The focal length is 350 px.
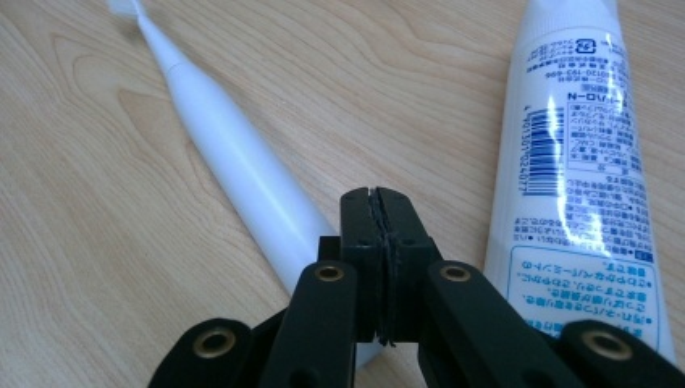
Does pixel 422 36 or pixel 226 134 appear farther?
pixel 422 36

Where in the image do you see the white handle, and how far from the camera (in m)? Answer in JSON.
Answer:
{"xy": [243, 175], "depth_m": 0.138}

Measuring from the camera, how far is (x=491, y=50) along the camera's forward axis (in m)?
0.175

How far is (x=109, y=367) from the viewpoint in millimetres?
122

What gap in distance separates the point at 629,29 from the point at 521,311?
6.46 inches

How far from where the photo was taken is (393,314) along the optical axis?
0.076 m

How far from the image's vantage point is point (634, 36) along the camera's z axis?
0.172m

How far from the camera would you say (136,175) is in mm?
158

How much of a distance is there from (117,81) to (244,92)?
0.072 meters

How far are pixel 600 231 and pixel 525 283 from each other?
27 millimetres

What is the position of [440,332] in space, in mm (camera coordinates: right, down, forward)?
(19, 26, 66)

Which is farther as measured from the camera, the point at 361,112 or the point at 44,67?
the point at 44,67

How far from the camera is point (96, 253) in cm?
14.2

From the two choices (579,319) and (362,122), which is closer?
(579,319)

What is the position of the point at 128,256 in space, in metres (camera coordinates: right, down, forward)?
(-0.086, 0.025, 0.140)

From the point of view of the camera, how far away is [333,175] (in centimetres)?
15.0

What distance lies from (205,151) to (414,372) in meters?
0.118

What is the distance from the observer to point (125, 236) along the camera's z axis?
14.4 cm
